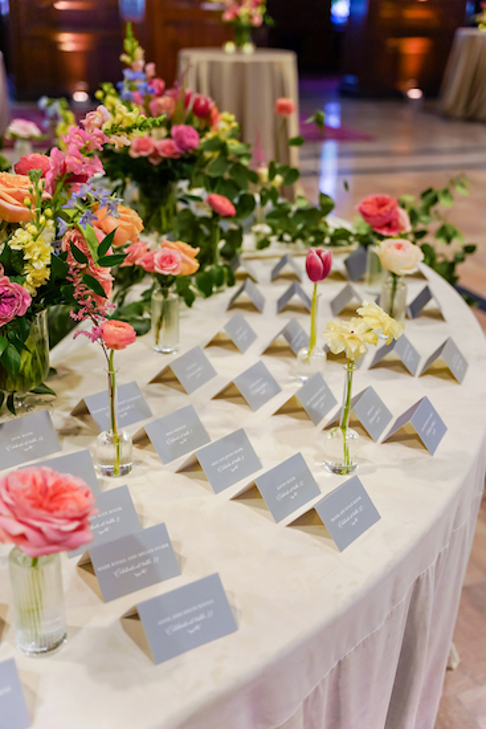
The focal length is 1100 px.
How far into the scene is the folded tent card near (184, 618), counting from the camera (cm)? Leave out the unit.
102.0
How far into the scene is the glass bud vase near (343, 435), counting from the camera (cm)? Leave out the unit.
123.6
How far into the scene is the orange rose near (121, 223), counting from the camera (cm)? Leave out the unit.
126.8
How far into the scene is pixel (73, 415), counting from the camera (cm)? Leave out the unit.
135.6
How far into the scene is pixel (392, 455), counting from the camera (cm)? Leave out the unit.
129.1
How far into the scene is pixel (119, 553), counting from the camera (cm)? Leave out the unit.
106.8
